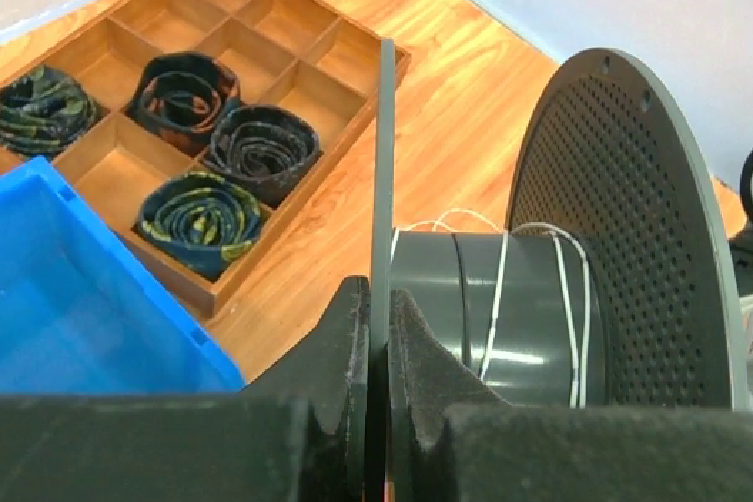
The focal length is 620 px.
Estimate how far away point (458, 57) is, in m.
0.755
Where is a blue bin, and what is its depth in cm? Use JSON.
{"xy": [3, 301], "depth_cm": 46.8}
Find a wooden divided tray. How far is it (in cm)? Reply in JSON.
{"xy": [217, 9], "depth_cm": 62.8}
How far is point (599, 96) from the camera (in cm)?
16.9
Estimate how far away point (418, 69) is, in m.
0.726
